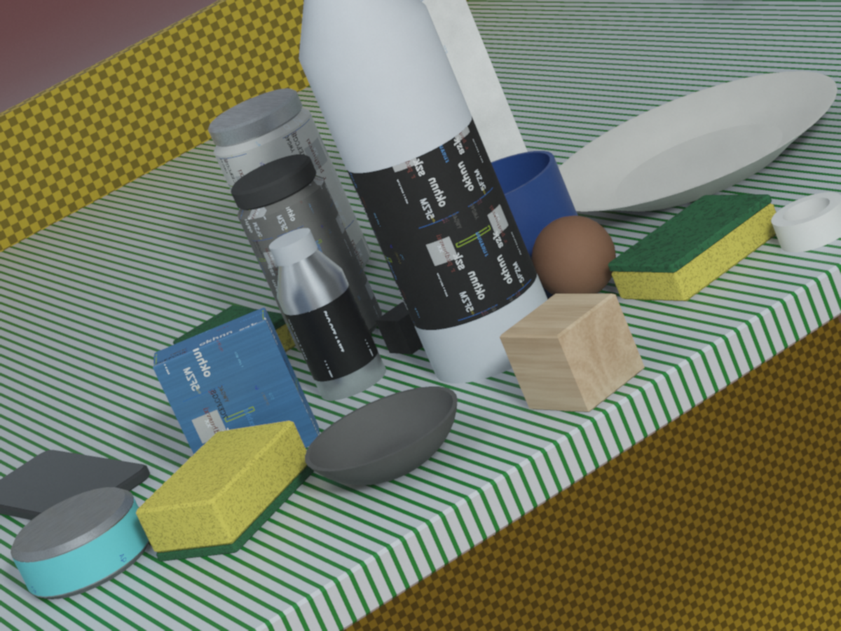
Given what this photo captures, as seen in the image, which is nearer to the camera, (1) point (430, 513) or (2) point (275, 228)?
(1) point (430, 513)

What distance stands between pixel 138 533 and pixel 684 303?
1.237 feet

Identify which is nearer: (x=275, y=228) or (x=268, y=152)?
(x=275, y=228)

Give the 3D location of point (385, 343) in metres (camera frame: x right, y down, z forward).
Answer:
(-0.025, 0.020, 1.776)

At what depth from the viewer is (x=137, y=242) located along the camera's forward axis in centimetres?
230.2

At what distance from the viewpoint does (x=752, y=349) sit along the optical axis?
1551 millimetres

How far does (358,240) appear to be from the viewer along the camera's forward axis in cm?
194.8

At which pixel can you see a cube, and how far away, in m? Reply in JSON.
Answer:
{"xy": [572, 352], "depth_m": 1.505}

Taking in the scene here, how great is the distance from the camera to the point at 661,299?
1.64 metres

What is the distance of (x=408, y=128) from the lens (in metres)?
1.58

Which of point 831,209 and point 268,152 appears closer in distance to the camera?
point 831,209

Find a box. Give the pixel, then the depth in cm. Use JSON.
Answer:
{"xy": [233, 381], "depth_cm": 163.1}

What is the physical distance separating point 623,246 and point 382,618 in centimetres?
104.3

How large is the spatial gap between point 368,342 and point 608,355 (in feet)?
0.78

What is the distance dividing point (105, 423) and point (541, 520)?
3.343 feet

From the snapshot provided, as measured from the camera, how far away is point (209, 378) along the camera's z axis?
5.343ft

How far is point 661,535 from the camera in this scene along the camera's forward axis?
287.5 centimetres

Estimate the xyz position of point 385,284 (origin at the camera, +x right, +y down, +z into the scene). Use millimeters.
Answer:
(-26, -24, 1900)

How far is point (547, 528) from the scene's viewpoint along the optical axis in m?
2.80
